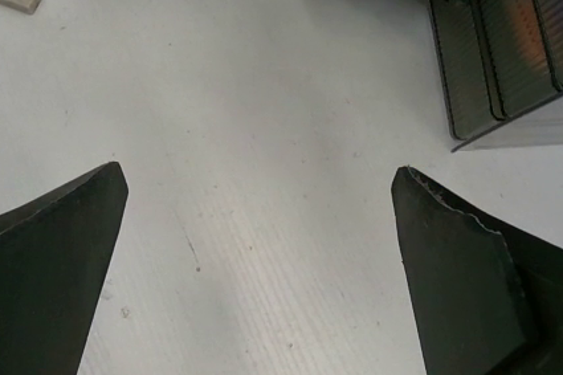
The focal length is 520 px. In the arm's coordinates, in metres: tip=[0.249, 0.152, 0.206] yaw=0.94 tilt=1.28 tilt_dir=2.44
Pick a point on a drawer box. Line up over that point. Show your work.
Drawer box: at (518, 21)
Going straight down, the gripper lands at: (200, 259)
Error right in the picture ≈ 0.167 m
Error up in the picture ≈ 0.128 m
Picture right, in the arm's axes = (cos(yaw), sin(yaw)) = (cos(0.94), sin(0.94)) = (0.590, 0.808)
Picture up, in the arm's axes = (-sin(yaw), cos(yaw)) = (-0.808, 0.590)
Move = error right × picture right + error up × picture up = 0.167 × (0.590, 0.808) + 0.128 × (-0.808, 0.590) = (-0.005, 0.210) m
Target = tip + move = (0.249, 0.152) + (-0.005, 0.210) = (0.244, 0.362) m
Length of the move = √((-0.005)² + 0.210²) = 0.210 m
Lined up to begin with (within 0.02 m)? 0.210 ≥ 0.02, so no
